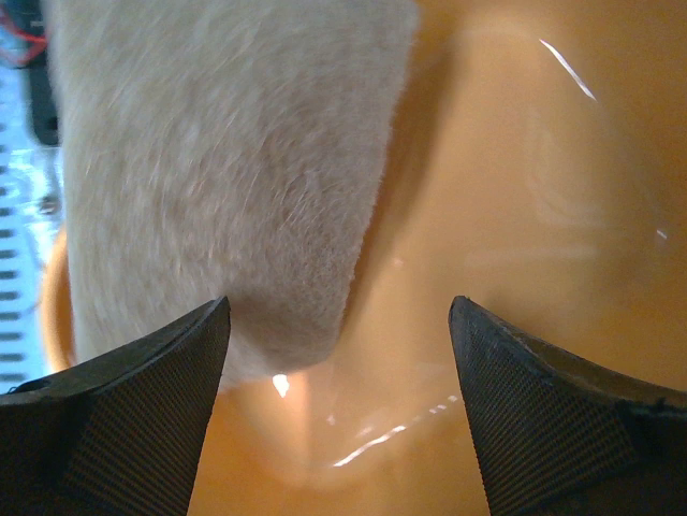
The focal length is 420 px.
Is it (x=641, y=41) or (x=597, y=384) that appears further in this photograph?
(x=641, y=41)

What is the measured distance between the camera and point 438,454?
0.187 meters

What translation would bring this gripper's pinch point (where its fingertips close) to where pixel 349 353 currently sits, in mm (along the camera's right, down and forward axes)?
(7, 26, 50)

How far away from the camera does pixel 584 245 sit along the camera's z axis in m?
0.182

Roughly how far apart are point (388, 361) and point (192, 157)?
4.79 inches

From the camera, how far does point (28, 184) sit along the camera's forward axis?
8.29 inches

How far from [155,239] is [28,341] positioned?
135 mm

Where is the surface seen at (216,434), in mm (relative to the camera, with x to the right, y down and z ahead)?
(-58, 78, 189)

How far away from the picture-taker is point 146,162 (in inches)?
5.35

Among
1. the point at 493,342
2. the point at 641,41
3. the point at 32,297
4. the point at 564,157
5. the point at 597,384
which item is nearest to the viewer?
the point at 597,384

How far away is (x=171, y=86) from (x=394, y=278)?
0.385 feet

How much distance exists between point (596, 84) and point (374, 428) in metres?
0.182

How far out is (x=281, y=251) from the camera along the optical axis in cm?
15.5

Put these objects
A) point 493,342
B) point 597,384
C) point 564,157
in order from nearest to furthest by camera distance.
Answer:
point 597,384
point 493,342
point 564,157

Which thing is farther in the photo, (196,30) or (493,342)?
(196,30)

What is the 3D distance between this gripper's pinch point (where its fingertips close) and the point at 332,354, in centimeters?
5.7

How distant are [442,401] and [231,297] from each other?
0.357 ft

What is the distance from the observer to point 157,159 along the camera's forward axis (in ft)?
0.446

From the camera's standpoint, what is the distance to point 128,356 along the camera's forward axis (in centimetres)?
9.3

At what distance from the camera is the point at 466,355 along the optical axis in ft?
0.421

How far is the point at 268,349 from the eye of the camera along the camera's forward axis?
173 mm

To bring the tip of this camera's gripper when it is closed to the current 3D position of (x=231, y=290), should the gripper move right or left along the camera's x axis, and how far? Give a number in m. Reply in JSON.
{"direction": "left", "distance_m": 0.036}

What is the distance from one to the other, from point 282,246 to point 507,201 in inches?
4.01

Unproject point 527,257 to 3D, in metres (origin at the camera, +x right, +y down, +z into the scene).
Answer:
(0.080, -0.001, 0.186)

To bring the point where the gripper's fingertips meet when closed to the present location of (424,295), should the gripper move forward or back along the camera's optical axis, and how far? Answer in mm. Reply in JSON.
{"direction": "forward", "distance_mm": 43}

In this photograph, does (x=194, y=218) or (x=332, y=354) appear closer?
(x=194, y=218)

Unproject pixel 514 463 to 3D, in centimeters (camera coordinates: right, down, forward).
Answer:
(3.7, 4.5, 9.2)
